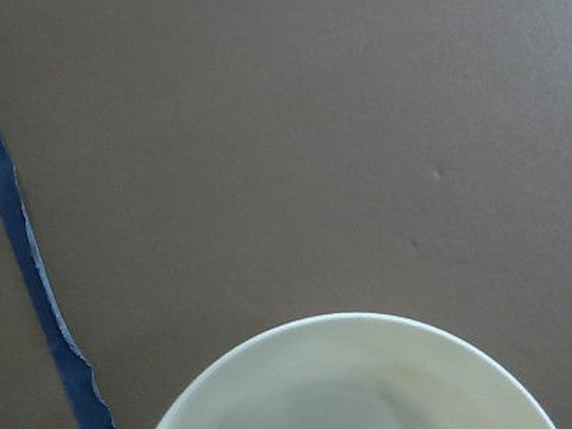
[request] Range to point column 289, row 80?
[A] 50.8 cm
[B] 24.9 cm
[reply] [B]
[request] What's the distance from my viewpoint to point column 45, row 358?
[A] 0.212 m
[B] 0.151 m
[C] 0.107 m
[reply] [A]
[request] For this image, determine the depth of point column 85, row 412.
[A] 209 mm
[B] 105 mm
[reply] [A]
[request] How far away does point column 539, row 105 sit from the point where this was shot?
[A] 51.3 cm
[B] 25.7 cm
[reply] [B]
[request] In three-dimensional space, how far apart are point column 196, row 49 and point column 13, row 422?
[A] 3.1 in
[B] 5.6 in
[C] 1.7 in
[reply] [B]
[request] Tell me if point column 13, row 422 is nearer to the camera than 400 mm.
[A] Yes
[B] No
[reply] [A]
